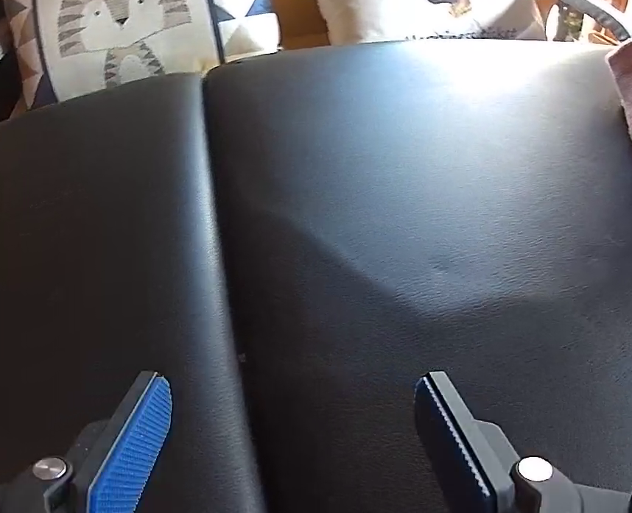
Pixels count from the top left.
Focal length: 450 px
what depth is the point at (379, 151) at Approx. 35.3 centimetres.
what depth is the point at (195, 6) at Approx. 69.4 centimetres.
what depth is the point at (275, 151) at Approx. 35.4 centimetres.
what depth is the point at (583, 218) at Approx. 30.7 centimetres.
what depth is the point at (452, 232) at Approx. 29.9 centimetres.
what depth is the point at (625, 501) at Approx. 7.1 centimetres.
